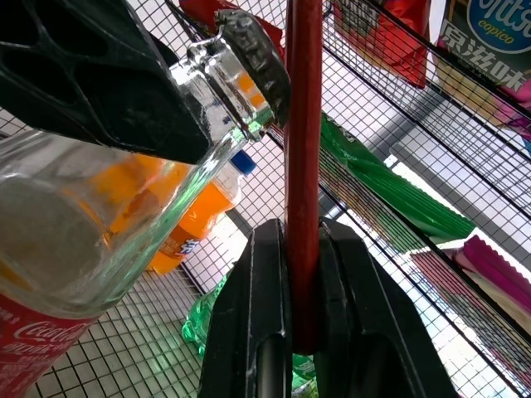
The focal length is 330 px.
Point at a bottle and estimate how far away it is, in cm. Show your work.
Location: (220, 196)
Edges: (156, 271), (252, 159)
Size in the image = sqrt((252 - 156)**2 + (271 - 159)**2) = 148 px
True size ~ 15.9 cm
Distance from the camera = focal length * true size / size in the image = 330 * 15.9 / 148 = 35.5 cm
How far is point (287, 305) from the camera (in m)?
0.063
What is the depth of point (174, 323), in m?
0.321
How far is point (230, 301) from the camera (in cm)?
6.6
